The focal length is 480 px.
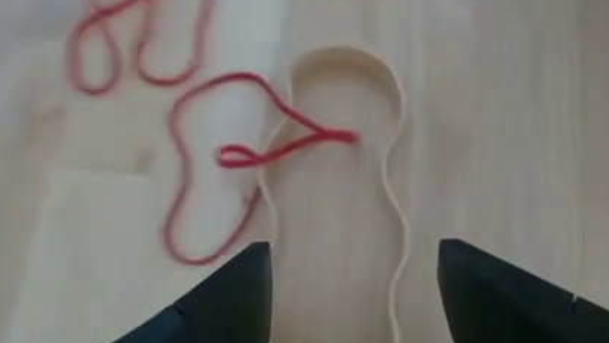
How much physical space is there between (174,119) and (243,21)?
0.194 ft

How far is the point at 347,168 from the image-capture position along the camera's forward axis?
0.21 metres

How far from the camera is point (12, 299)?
0.20 metres

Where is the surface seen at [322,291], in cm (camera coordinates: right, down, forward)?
(0.7, 4.9, 19.5)

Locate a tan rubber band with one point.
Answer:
[345, 51]

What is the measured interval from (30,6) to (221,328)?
245 mm

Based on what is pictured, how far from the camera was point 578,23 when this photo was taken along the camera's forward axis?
0.723ft

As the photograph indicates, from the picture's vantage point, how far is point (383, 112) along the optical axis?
215 millimetres

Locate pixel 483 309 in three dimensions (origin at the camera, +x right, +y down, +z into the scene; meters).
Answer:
(0.031, 0.024, 0.084)

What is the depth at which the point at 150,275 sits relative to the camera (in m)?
0.20

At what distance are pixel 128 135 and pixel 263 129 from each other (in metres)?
0.06

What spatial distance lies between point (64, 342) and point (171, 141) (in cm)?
9.5

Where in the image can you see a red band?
(184,170)

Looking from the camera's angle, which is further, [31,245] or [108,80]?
[108,80]

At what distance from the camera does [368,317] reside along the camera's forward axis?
19.1 centimetres

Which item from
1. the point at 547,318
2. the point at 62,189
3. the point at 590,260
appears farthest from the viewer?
the point at 62,189

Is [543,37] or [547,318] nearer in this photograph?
[547,318]

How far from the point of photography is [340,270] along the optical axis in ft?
0.65

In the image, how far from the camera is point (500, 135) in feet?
0.68
